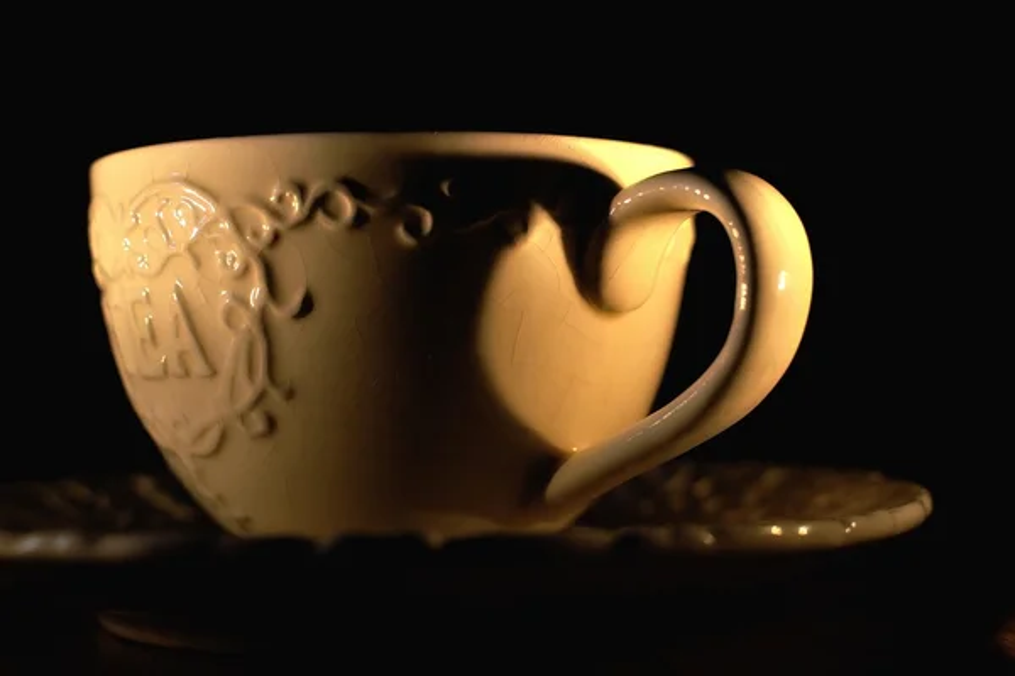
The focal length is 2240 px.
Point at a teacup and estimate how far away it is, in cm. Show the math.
Location: (425, 321)
Opposite edges: (110, 327), (806, 316)
Size in pixels = sqrt((806 - 110)^2 + (327 - 316)^2) = 696 px
True size ≈ 11.8 cm
Depth = focal length * true size / size in pixels = 2240 * 11.8 / 696 = 38.0 cm
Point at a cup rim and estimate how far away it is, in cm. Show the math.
Location: (369, 136)
Opposite edges: (90, 166), (679, 151)
Size in pixels = sqrt((679 - 90)^2 + (166 - 151)^2) = 589 px
True size ≈ 9.8 cm
Depth = focal length * true size / size in pixels = 2240 * 9.8 / 589 = 37.3 cm
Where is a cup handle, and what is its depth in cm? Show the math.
Location: (743, 345)
Opposite edges: (584, 507), (770, 186)
Size in pixels = sqrt((770 - 584)^2 + (507 - 186)^2) = 371 px
True size ≈ 6.0 cm
Depth = focal length * true size / size in pixels = 2240 * 6.0 / 371 = 36.2 cm
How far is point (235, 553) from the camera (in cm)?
32.9
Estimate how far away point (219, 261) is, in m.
0.378
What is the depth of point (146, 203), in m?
0.385
